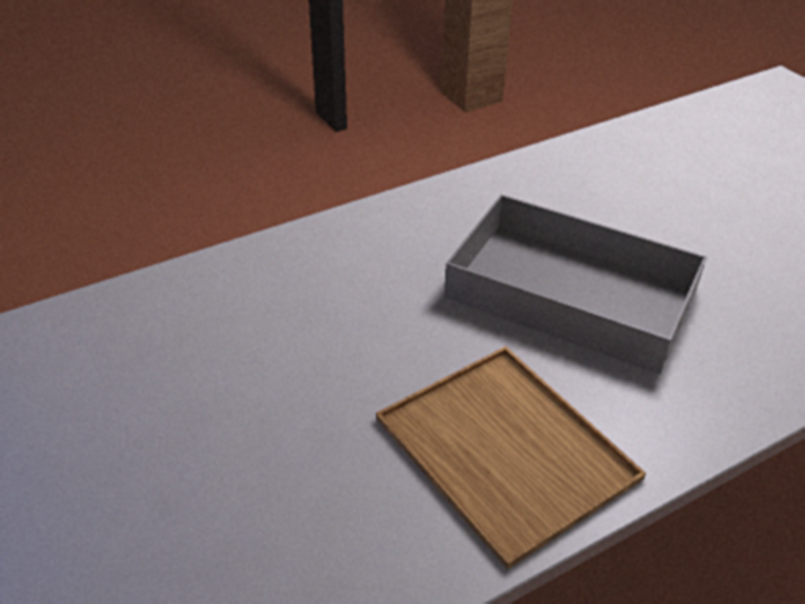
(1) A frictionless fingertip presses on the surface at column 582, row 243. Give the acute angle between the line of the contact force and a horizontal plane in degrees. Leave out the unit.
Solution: 0
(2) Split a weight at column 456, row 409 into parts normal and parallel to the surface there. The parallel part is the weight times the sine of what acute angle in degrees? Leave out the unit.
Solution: 0
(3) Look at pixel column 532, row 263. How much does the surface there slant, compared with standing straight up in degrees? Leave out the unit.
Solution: 90
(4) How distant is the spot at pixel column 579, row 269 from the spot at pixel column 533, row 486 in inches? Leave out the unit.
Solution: 16.1
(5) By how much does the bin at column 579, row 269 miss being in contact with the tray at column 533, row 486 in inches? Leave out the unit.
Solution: 2.4
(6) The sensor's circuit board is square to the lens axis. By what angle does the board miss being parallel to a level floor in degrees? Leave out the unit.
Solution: 48
